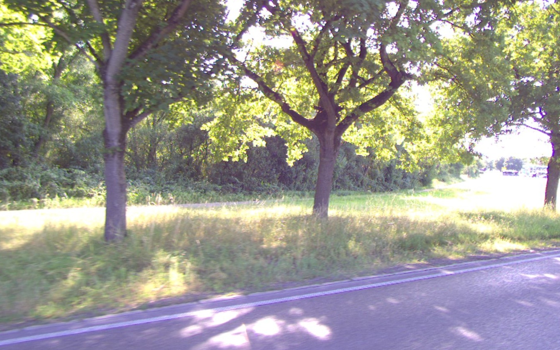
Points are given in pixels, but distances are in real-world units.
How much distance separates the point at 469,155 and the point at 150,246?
1751 centimetres

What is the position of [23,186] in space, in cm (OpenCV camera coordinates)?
(-1228, 51, 1949)

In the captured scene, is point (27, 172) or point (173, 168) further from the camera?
point (173, 168)

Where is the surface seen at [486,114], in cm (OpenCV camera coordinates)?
(826, -233, 1677)

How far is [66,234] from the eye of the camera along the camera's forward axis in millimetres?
8047

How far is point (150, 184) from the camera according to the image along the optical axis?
25.3 meters

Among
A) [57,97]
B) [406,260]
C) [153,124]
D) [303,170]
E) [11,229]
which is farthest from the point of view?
[303,170]

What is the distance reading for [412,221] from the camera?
12560 mm

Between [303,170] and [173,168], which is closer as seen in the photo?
[173,168]

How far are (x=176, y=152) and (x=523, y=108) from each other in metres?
22.5

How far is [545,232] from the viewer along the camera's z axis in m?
12.8

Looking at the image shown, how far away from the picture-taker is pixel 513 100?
847 inches

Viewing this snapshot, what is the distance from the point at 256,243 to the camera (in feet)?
27.4

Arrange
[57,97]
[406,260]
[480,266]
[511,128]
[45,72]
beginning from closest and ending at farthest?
1. [480,266]
2. [406,260]
3. [511,128]
4. [57,97]
5. [45,72]

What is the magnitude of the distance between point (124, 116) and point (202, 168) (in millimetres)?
21619

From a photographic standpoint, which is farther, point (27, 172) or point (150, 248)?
point (27, 172)

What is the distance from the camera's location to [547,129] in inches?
872

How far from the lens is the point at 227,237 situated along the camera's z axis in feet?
30.3

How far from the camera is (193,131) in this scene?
102 ft

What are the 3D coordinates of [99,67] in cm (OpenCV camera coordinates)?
(-351, -199, 795)

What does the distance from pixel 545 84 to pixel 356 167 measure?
1185 inches

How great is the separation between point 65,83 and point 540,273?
30.5 metres

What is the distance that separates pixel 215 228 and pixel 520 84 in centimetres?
1605
